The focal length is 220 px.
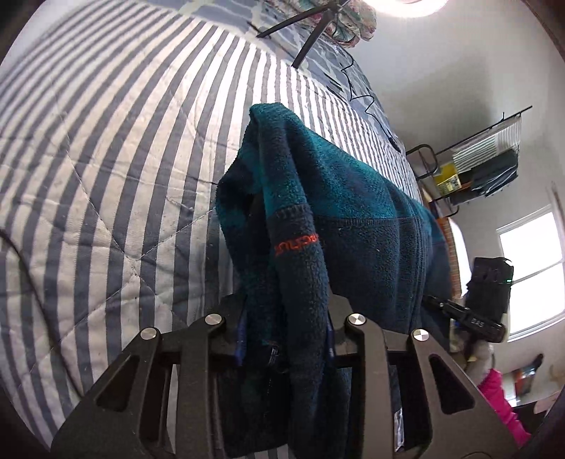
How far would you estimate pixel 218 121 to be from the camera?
0.178m

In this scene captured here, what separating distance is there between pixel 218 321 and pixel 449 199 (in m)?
3.039

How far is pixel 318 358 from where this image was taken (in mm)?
71

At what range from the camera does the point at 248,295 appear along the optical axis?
0.088 metres

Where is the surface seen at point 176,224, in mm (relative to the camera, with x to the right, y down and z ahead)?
(-69, 0, 128)

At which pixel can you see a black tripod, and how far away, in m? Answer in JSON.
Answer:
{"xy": [313, 39], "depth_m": 0.309}

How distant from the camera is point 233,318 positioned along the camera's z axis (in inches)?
3.06

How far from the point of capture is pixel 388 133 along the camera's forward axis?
666 millimetres

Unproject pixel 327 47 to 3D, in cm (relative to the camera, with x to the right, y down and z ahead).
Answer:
(17.9, -73.3, 66.7)

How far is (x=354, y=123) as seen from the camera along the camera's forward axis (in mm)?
429

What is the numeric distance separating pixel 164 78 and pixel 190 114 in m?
0.054

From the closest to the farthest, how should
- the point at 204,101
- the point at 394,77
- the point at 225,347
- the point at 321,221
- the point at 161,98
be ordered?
the point at 225,347
the point at 321,221
the point at 161,98
the point at 204,101
the point at 394,77

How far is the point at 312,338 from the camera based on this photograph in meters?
0.074

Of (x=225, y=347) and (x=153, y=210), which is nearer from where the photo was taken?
(x=225, y=347)

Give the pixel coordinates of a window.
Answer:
(533,275)

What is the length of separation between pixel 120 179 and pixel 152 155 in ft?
0.099

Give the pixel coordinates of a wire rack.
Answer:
(484, 159)

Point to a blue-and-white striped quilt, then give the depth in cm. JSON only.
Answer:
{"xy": [105, 148], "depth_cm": 10.3}

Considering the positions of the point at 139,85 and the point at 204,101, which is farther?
the point at 204,101

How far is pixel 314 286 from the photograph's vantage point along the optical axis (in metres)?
0.080

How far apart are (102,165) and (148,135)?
0.043 metres
